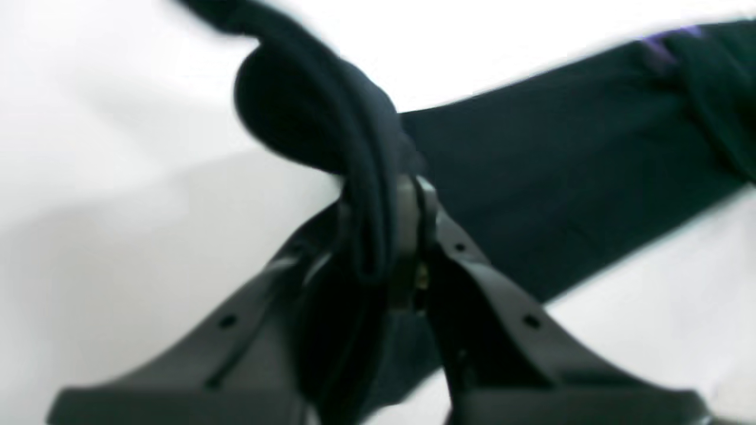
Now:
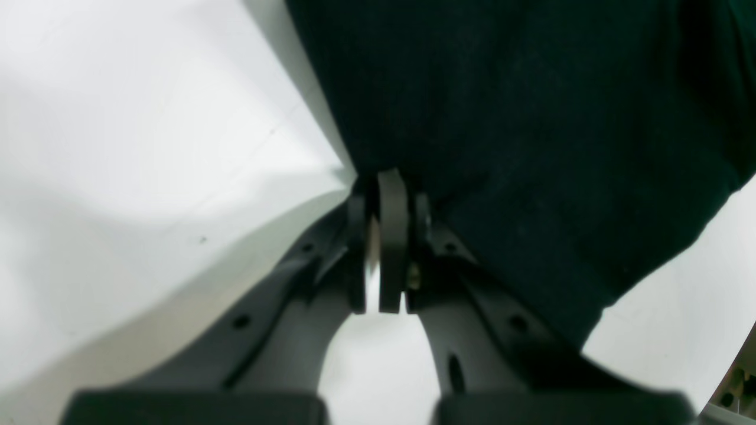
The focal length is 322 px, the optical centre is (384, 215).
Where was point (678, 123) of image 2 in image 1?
[645, 188]
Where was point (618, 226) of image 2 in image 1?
[606, 244]
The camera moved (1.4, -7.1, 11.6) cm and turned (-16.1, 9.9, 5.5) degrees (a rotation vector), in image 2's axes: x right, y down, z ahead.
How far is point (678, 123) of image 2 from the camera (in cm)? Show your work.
Match in image 1: (645, 188)
Lens distortion: small
With the camera's turn undone = (645, 188) rotated by (16.1, -9.9, -5.5) degrees = (570, 79)
Disparity in x = 570 - 678 = -108 px
Pixels from centre = 570 - 384 = 186 px
Depth = (focal length * move right - pixels from centre * move ahead) / disparity = (322 * 1.4 - 186 * 11.6) / (-108) = (450.8 - 2157.6) / (-108) = -1706.8 / (-108) = 15.8 cm
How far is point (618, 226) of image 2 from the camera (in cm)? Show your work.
Match in image 1: (606, 244)
Lens distortion: small
With the camera's turn undone = (606, 244) rotated by (16.1, -9.9, -5.5) degrees = (533, 137)
Disparity in y = 137 - 226 = -89 px
Pixels from centre = 137 - 215 = -78 px
Depth = (focal length * move down - pixels from centre * move ahead) / disparity = (322 * (-7.1) - (-78) * 11.6) / (-89) = (-2286.2 - (-904.8)) / (-89) = -1381.4 / (-89) = 15.5 cm
